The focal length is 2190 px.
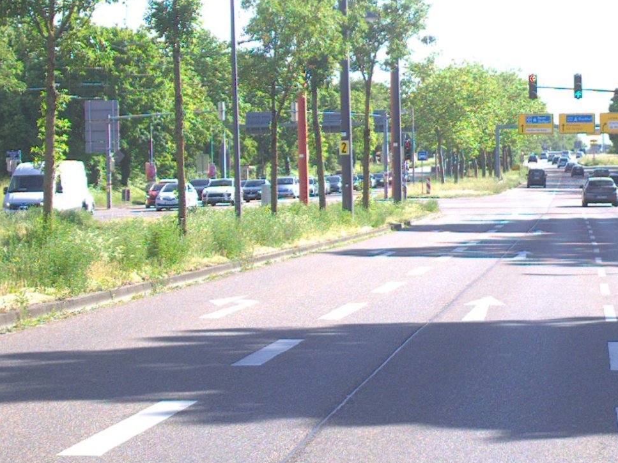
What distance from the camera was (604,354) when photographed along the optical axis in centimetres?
1858

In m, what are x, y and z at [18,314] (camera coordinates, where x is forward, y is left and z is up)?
(21.89, 2.87, -0.81)

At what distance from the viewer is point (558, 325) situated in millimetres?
21862

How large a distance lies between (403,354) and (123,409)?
475 cm

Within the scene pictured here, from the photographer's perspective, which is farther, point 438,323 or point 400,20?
point 400,20

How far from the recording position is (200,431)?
42.8 ft

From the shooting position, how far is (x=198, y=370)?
55.7ft

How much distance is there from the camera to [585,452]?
472 inches

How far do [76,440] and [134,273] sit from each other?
1598 centimetres

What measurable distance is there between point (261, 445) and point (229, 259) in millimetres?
22527

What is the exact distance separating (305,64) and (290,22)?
1.07 meters

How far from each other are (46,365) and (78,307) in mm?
6901

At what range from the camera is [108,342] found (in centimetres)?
1964

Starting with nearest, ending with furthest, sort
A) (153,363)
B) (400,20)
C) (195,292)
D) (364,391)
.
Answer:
(364,391) → (153,363) → (195,292) → (400,20)

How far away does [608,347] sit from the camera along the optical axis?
1917 centimetres

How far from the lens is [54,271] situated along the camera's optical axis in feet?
83.5

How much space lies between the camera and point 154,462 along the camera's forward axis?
11.5 metres

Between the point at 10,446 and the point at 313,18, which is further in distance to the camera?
the point at 313,18

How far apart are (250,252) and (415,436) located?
80.4ft

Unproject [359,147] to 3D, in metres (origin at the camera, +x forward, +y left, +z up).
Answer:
(63.53, -1.46, 2.43)

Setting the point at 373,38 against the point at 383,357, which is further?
the point at 373,38

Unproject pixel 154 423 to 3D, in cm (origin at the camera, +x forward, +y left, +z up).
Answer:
(1327, 93, -115)

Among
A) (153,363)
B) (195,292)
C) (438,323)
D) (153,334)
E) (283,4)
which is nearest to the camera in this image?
(153,363)
